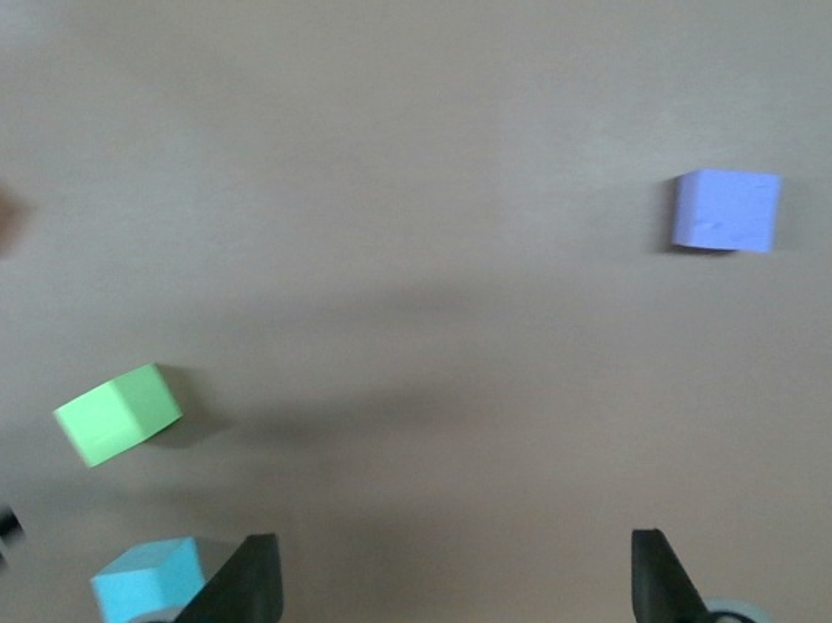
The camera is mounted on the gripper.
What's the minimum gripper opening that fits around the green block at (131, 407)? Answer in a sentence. I'd say 5.8 cm.
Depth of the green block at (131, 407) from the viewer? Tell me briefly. Approximately 51.5 cm.
